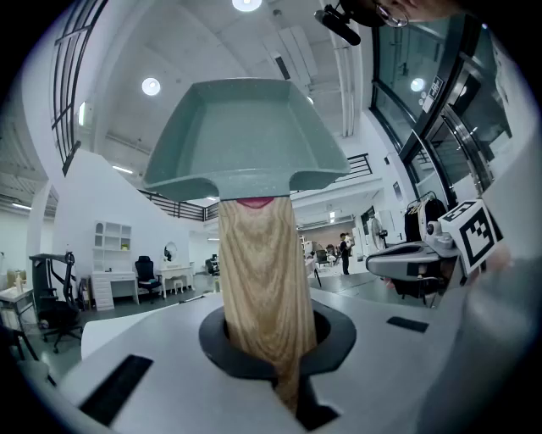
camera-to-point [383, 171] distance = 2.80 m
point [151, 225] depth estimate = 2.82 m
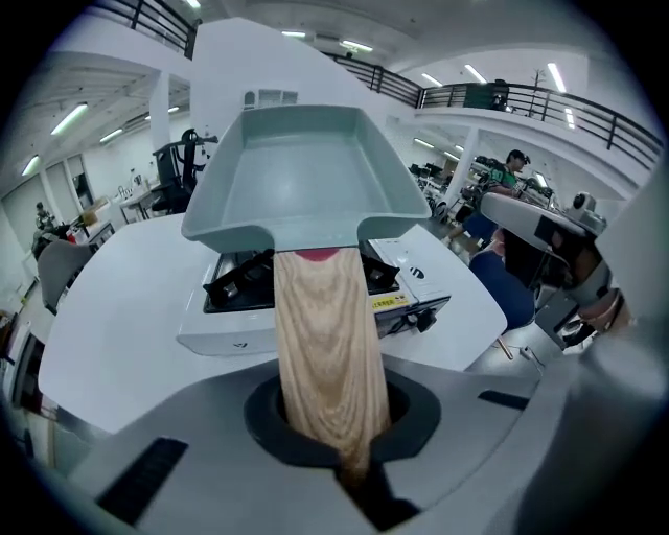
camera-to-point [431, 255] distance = 0.43 m
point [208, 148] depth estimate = 1.76 m
